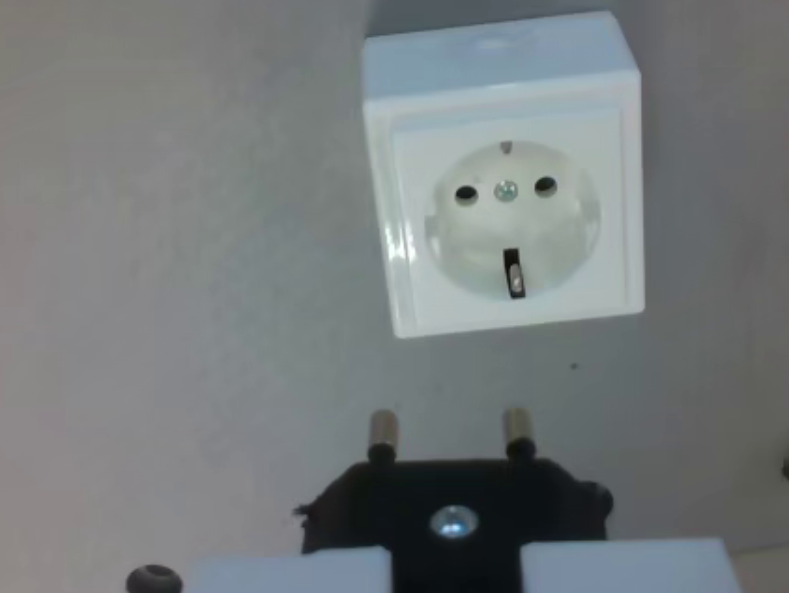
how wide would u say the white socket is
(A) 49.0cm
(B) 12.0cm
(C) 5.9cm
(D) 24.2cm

C

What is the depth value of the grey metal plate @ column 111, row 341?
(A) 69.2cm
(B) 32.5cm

B

